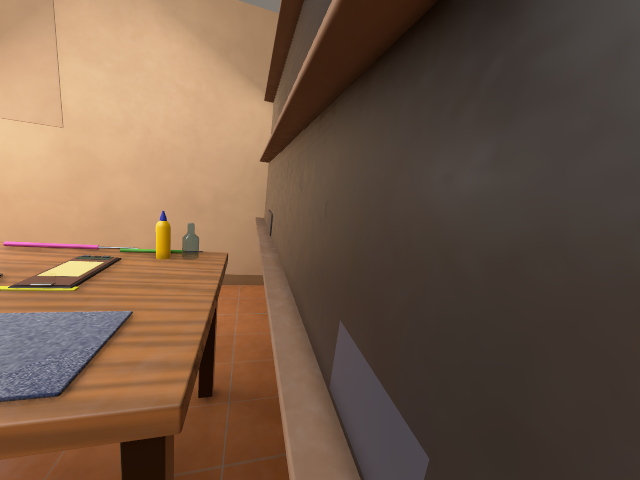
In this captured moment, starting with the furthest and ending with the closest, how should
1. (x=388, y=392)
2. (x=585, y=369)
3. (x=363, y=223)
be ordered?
1. (x=363, y=223)
2. (x=388, y=392)
3. (x=585, y=369)

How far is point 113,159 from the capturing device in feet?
7.02

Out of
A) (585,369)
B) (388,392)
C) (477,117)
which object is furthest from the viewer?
(388,392)

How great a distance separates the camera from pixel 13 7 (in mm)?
1779

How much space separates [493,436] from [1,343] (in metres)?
0.78

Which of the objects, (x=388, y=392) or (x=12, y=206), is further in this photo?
(x=12, y=206)

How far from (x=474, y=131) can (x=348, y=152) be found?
0.787 ft

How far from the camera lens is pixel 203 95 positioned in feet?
7.24

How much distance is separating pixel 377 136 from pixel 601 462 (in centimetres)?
30.4

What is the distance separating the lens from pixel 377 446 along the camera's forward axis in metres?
0.26

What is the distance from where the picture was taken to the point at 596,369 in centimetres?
10.6

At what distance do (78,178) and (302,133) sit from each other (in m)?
2.42

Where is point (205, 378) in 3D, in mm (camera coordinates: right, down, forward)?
(-581, 703, 1250)

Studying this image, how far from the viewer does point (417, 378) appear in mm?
211

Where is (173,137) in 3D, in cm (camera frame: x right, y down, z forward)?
(-132.1, -92.5, 222.0)

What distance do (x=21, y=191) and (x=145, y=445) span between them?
2.78 m

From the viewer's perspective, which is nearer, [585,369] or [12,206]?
[585,369]

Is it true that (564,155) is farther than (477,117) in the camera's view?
No

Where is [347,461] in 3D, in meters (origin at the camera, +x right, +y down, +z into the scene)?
(0.035, 0.278, 0.309)

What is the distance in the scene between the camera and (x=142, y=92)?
2.09 m

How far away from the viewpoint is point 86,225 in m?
2.20

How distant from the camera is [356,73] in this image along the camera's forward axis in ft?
1.20

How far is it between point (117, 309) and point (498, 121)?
0.83 meters
